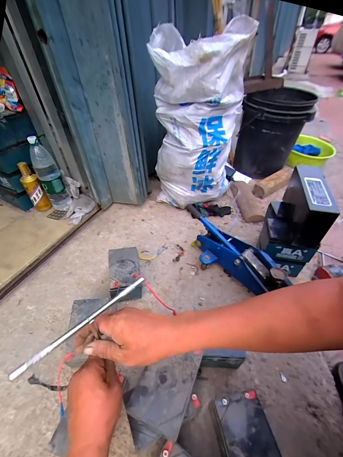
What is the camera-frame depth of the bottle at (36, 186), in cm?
93.6
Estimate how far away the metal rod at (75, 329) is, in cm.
27.1
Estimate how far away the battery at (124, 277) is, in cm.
69.9
